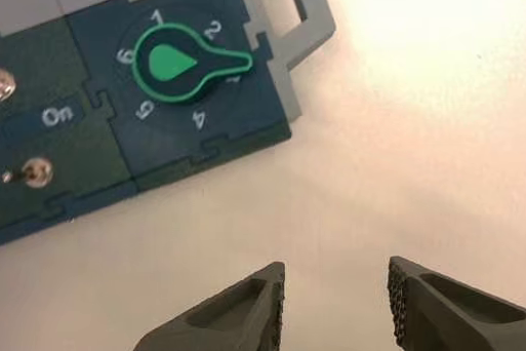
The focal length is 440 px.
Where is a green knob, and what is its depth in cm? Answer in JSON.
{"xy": [177, 66], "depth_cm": 23.4}
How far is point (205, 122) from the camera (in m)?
0.259
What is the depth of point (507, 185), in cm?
37.0
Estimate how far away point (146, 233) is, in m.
0.348
